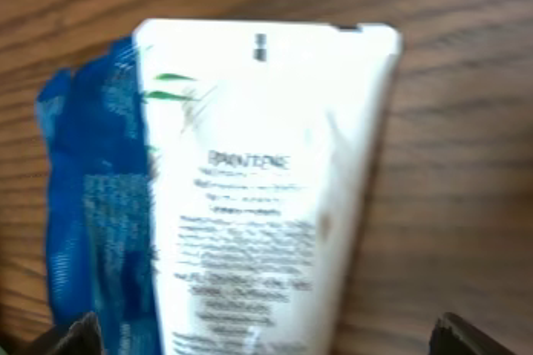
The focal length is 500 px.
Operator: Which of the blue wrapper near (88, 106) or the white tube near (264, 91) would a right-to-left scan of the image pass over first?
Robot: the white tube
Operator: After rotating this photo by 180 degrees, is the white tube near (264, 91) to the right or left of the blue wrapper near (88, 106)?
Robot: left
